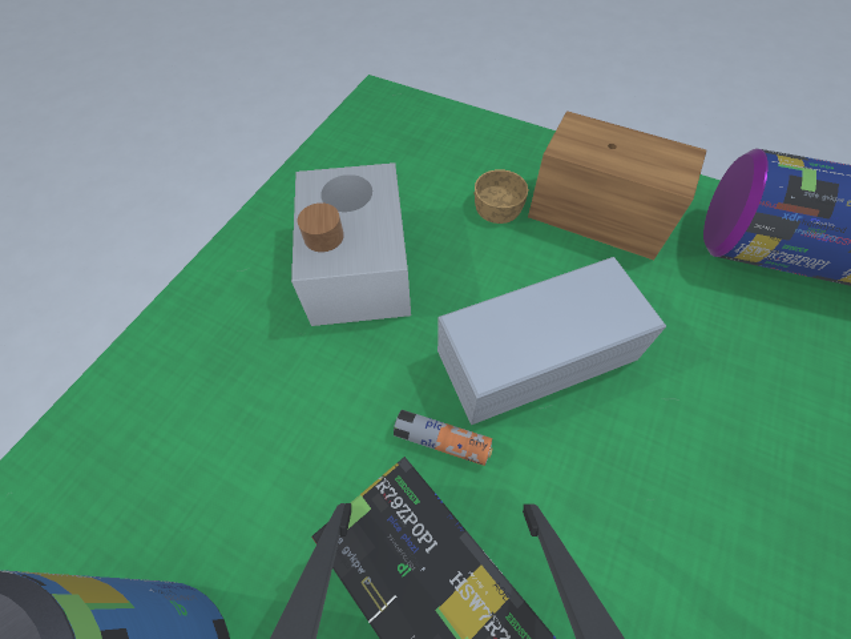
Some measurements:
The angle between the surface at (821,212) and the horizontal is 42 degrees.
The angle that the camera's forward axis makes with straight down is 31 degrees.
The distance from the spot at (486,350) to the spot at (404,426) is 5.7 centimeters.
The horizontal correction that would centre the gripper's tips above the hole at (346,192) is 18.5 centimeters.
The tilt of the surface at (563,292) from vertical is 90 degrees.
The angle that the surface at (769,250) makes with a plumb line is 1 degree.
